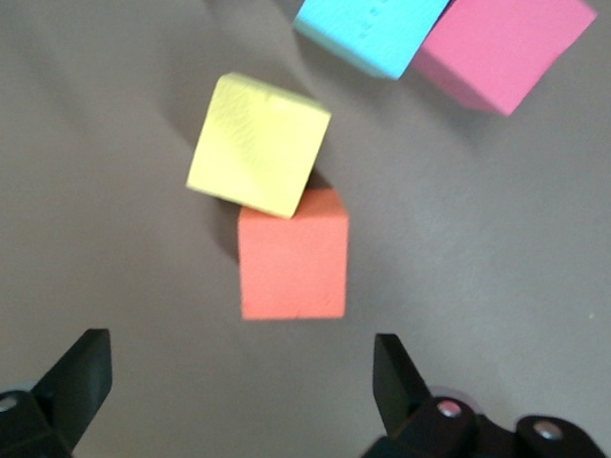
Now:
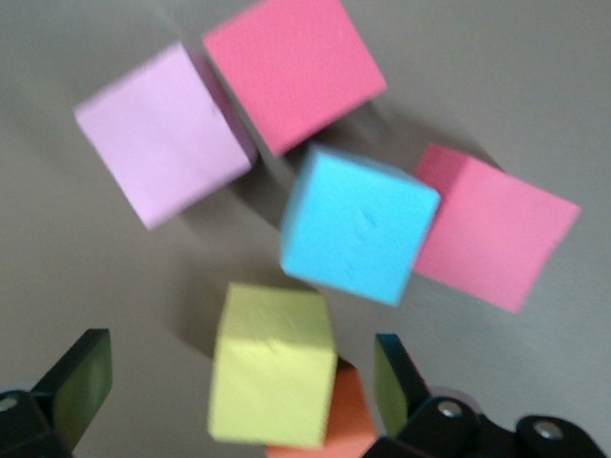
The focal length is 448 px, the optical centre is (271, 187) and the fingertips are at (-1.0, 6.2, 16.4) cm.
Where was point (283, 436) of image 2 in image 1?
[260, 200]
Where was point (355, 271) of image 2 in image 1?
[369, 34]
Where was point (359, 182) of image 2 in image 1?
out of view
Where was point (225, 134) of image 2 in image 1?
out of view
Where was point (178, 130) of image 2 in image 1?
out of view
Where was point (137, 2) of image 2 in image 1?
out of view
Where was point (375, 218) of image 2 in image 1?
out of view
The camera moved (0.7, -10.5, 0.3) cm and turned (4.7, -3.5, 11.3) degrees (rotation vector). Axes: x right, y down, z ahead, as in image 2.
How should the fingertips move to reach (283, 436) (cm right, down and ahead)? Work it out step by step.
In image 1: (260, 200)
Lens distortion: small
Corrected for the turn = (260, 200) rotated by (-4.7, 3.5, -11.3) degrees = (294, 236)
Parallax in y = 236 − 436 = -200 px
Pixels from centre = 236 − 187 = 49 px
Depth = (focal length × move down − pixels from centre × move ahead) ÷ parallax = (448 × (-10.5) − 49 × 0.3) ÷ (-200) = (-4704 − 14.7) ÷ (-200) = -4718.7 ÷ (-200) = 23.6 cm
Right of the camera ≈ 0.6 cm
Down from the camera ≈ 13.3 cm
From the fingertips = (right, down, depth) − fingertips = (0.6, 13.3, 23.6) − (-1.0, 6.2, 16.4) = (1.6, 7.1, 7.2) cm
Is that point where the fingertips would close? no
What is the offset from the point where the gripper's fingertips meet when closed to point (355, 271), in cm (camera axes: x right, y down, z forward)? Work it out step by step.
In image 1: (369, 34)
Lens distortion: small
Corrected for the turn = (369, 34) rotated by (-4.7, 3.5, -11.3) degrees = (367, 54)
Parallax in y = 54 − 271 = -217 px
Pixels from centre = 54 − 187 = -133 px
Depth = (focal length × move down − pixels from centre × move ahead) ÷ parallax = (448 × (-10.5) − (-133) × 0.3) ÷ (-217) = (-4704 − (-39.9)) ÷ (-217) = -4664.1 ÷ (-217) = 21.5 cm
Right of the camera = (x − centre x) × depth ÷ focal length = (355 − 271) × 21.5 ÷ 448 = 4.0 cm
Down from the camera = (y − centre y) × depth ÷ focal length = (271 − 187) × 21.5 ÷ 448 = 4.0 cm
From the fingertips = (right, down, depth) − fingertips = (4.0, 4.0, 21.5) − (-1.0, 6.2, 16.4) = (5.0, -2.2, 5.1) cm
Is that point where the fingertips would close? no
